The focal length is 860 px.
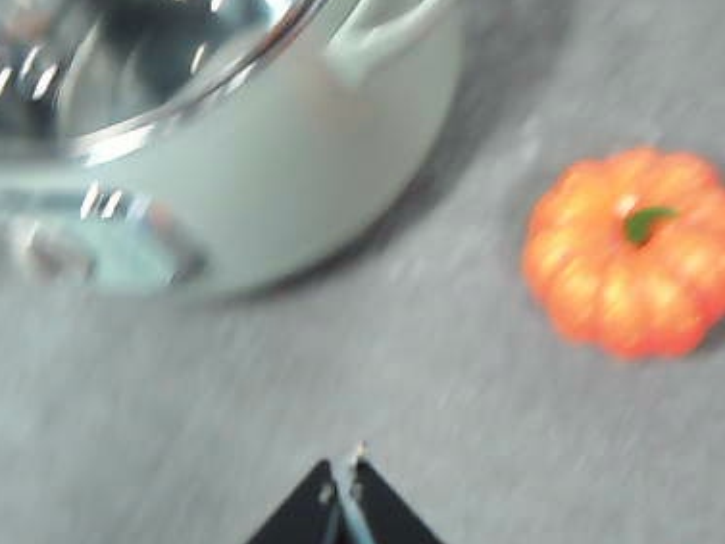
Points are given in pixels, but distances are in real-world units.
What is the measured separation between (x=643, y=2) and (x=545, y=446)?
22.7cm

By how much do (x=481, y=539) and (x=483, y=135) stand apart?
19.5 cm

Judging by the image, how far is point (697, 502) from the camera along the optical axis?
12.71 inches

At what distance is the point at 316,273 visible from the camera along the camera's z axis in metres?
0.429

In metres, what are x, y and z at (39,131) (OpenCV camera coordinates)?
(-0.166, -0.072, 0.447)

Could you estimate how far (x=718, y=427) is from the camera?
33.2 centimetres

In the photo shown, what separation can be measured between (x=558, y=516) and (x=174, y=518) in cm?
17.4

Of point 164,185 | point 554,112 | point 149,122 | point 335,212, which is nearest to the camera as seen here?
point 149,122

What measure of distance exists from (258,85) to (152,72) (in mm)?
206

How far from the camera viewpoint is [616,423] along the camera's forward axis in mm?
346

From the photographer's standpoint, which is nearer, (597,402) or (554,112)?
(597,402)

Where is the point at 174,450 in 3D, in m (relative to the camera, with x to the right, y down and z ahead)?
(-0.090, 0.086, 0.411)

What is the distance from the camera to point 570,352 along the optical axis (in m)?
0.366

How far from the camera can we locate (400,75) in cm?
35.8

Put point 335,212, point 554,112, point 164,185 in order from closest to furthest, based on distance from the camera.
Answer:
point 164,185 < point 335,212 < point 554,112

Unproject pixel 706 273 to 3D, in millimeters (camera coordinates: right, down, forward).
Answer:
(123, 1, 315)

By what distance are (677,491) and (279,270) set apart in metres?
0.190

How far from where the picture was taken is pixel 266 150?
1.100 feet

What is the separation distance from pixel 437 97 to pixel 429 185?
0.050m

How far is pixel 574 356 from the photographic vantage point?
0.365 metres

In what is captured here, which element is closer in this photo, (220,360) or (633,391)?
(633,391)

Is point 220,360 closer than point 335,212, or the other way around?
point 335,212

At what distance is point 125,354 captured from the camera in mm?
447
